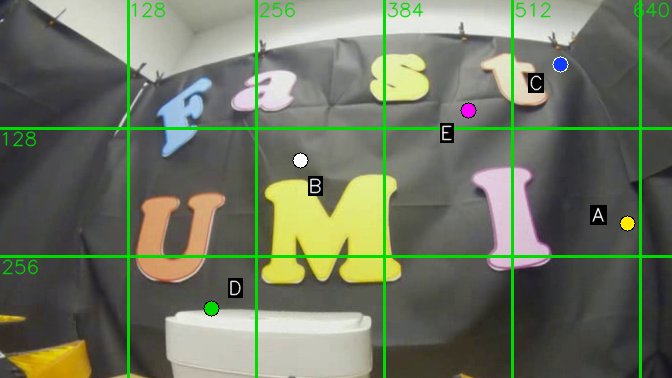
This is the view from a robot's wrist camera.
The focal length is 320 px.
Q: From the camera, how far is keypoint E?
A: ~86.1 centimetres
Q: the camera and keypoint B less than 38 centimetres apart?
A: nope
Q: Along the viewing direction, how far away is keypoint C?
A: ~79.1 centimetres
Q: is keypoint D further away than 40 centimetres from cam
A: yep
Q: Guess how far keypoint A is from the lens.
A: ~55.3 centimetres
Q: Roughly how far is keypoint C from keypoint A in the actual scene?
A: ~63.9 centimetres
